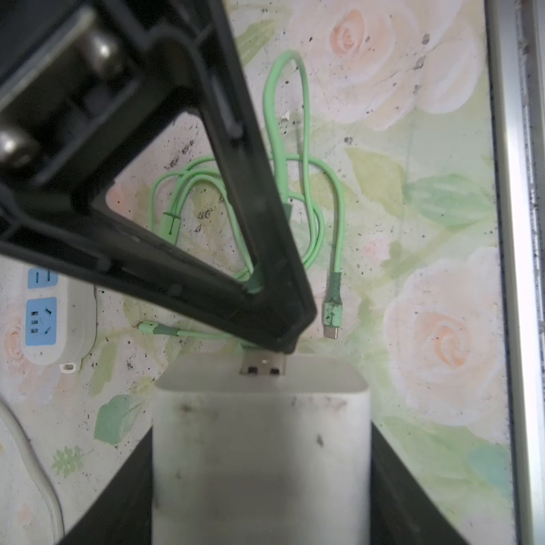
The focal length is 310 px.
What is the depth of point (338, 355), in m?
0.191
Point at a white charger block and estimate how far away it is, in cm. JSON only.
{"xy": [263, 439], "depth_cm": 6.7}
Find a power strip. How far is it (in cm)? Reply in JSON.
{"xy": [60, 298], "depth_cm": 23.6}
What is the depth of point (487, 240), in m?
0.171
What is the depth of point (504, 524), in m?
0.158
